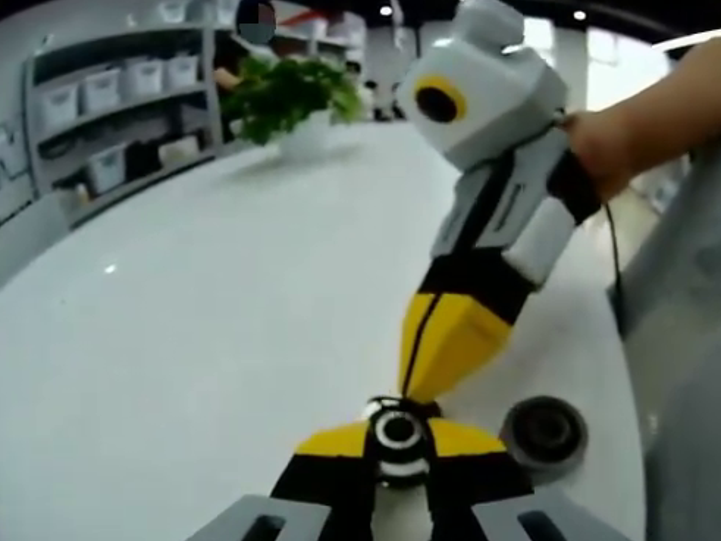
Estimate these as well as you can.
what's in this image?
A gripper with yellow-tipped jaws holds a shiny ringed part over a white table while a second yellow, black and grey gripper, held by a person, reaches in toward it, with a dark round part nearby and a plant and shelves behind.
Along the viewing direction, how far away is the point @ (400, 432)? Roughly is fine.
About 12 cm
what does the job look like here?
Two grippers seem to be handling or assembling a small round part together.
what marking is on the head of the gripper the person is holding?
It has a yellow ring around a dark round center.
